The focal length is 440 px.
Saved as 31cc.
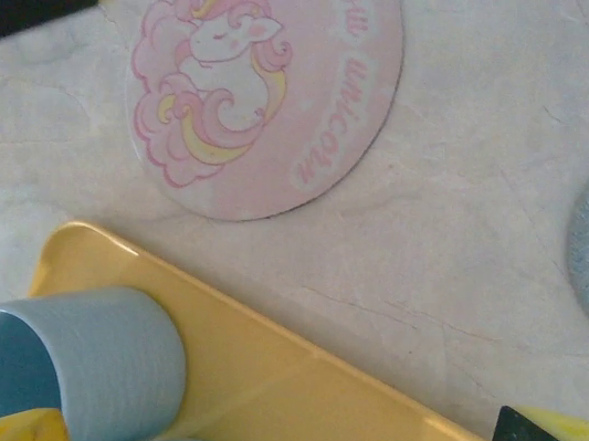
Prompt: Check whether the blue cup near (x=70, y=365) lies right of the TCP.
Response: no

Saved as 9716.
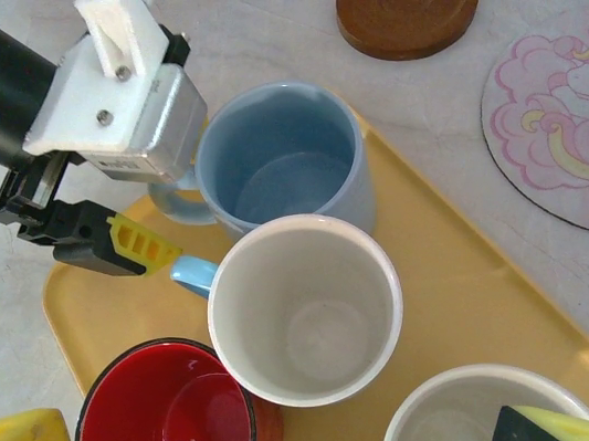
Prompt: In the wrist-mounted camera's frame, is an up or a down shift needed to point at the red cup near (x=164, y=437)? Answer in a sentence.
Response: Going by the hand-eye camera, the hand must shift toward the red cup near (x=164, y=437) down.

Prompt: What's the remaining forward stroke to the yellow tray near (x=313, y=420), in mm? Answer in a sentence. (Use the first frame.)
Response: Moving straight along its axis, the tool tip reaches the level of the yellow tray near (x=313, y=420) after 104 millimeters.

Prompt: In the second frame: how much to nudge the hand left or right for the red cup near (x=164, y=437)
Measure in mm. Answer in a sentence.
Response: I need to move sideways to line up with the red cup near (x=164, y=437), and the move is 71 millimeters to the left.

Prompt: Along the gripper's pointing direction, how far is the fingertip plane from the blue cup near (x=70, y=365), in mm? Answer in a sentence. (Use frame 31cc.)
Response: Ignoring sideways offset, the blue cup near (x=70, y=365) is ahead of the fingertips along the approach axis by 86 millimeters.

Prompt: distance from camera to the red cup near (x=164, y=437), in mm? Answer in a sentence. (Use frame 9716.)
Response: Along the camera's viewing axis, the red cup near (x=164, y=437) is 269 millimeters out.

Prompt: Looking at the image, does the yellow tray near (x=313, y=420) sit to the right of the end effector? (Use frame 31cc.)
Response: yes

